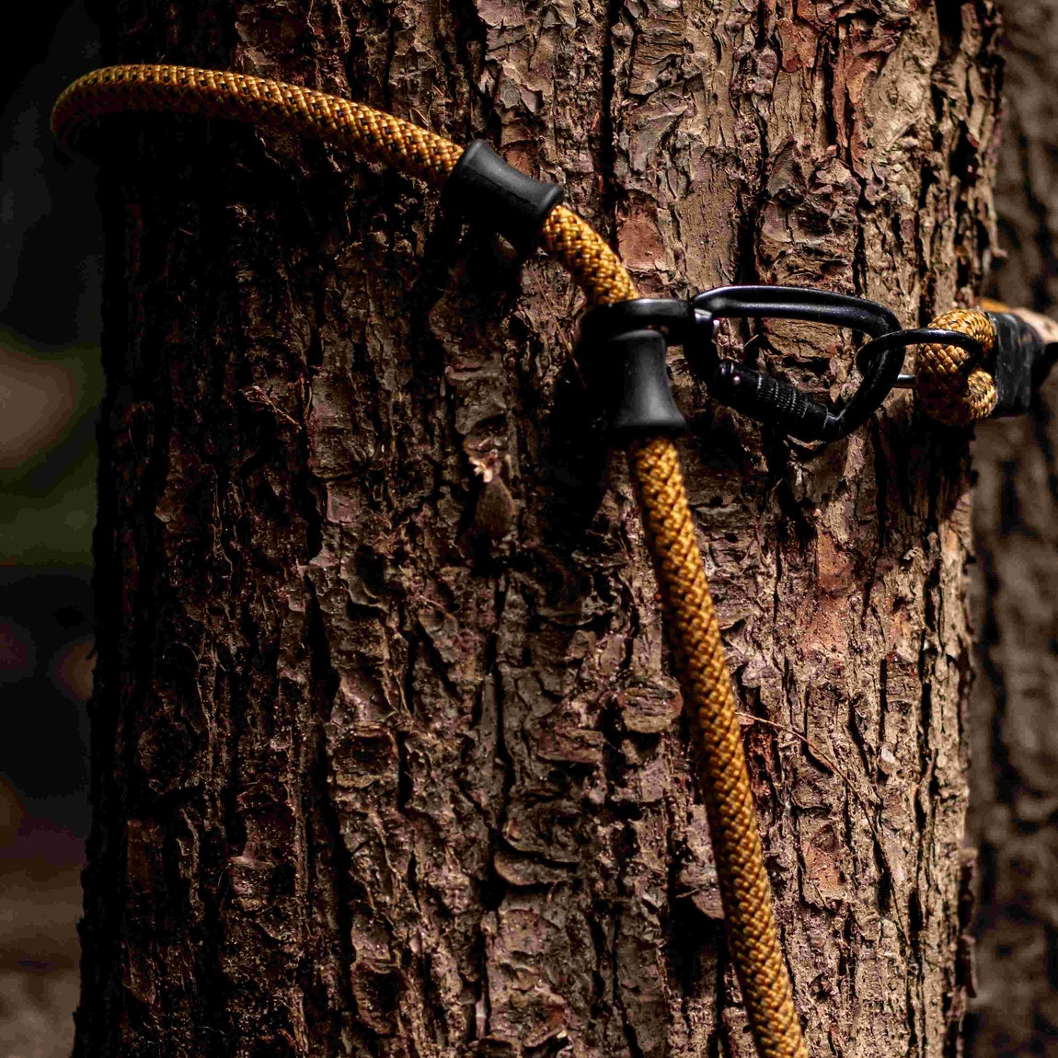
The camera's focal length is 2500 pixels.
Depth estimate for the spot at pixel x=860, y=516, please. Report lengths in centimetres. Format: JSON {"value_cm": 56.3}
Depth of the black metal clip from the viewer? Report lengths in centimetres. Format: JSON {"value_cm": 53.1}
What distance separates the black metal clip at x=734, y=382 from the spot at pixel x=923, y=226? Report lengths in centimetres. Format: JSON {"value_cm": 7.3}
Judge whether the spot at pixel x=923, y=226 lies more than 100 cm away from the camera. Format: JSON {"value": false}
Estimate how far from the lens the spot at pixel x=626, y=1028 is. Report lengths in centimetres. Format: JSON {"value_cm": 53.6}
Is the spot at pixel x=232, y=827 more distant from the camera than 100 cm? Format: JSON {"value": false}
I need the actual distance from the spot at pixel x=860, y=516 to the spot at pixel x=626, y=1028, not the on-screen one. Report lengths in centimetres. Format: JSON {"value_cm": 12.6}
